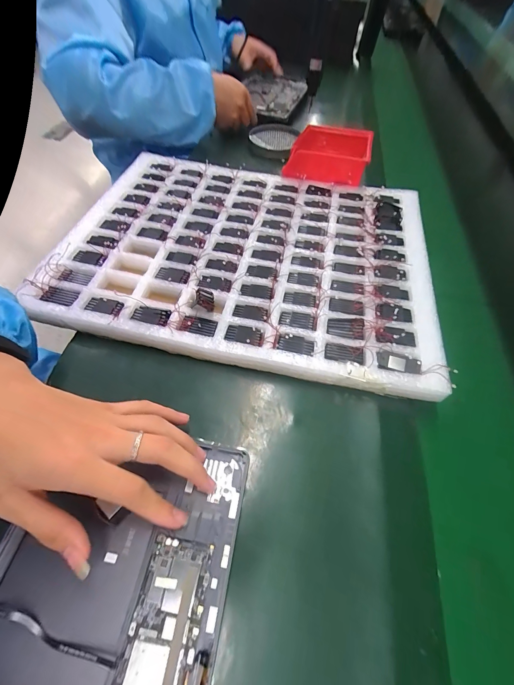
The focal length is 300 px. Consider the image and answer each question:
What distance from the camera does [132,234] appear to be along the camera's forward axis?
1.358 ft

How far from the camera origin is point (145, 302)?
1.131 feet

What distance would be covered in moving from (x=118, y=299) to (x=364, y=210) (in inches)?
15.49

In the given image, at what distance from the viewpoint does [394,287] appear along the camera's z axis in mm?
378

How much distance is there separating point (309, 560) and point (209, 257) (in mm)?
347

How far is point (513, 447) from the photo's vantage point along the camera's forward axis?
407mm

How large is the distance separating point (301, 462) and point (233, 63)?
1.123 m

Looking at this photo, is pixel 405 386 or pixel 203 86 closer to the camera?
pixel 405 386

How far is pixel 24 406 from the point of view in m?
0.209

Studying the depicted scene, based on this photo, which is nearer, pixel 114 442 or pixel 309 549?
pixel 114 442

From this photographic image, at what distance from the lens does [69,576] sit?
209mm

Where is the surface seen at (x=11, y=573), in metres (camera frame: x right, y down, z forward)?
(-0.173, 0.162, 0.209)

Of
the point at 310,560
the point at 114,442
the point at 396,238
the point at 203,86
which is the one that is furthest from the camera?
the point at 203,86

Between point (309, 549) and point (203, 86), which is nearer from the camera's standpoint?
point (309, 549)

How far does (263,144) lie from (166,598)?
2.536 feet

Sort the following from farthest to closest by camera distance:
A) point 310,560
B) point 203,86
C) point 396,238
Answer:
point 203,86 → point 396,238 → point 310,560

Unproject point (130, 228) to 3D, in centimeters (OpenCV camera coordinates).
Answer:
(-17.9, -16.2, 42.1)

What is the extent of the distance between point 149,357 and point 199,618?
230 millimetres

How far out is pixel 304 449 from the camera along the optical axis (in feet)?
0.938

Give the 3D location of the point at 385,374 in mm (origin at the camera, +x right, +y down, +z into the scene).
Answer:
(129, 32, 297)

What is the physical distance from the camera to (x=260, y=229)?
1.437ft

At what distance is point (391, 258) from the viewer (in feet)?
1.336

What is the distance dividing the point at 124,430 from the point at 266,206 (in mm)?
398
